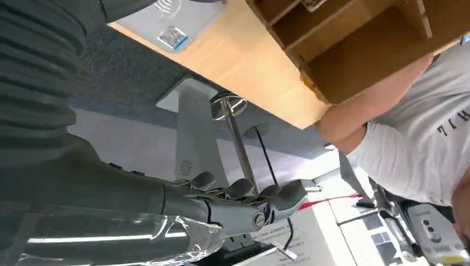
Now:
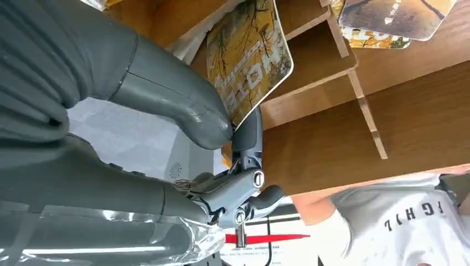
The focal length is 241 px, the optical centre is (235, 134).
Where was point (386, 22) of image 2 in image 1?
out of view
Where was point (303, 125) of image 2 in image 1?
[350, 40]
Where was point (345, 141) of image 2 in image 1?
[391, 38]
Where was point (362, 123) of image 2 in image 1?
[402, 21]
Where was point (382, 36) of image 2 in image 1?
out of view
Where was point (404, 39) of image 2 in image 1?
out of view
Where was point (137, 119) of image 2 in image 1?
[130, 133]
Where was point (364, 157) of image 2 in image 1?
[413, 43]
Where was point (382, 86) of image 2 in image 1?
out of view
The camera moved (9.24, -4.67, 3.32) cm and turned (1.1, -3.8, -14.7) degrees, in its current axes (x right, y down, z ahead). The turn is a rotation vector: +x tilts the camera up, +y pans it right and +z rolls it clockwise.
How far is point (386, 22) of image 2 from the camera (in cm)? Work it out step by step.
Match in image 1: out of view, so can't triangulate
Depth by eye ≈ 13.4 cm
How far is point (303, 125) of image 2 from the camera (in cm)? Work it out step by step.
Match in image 1: (350, 40)
Lens distortion: small
Without the rotation = (350, 40) rotated by (-1.1, 3.8, 14.7) degrees = (390, 77)
Disparity in x = 390 - 303 = 87 px
Pixels from centre = 390 - 235 = 155 px
Depth = (focal length × move right - pixels from centre × move ahead) / disparity = (241 × 9.24 - 155 × 3.32) / 87 = (2226.84 - 514.6) / 87 = 1712.24 / 87 = 19.7 cm
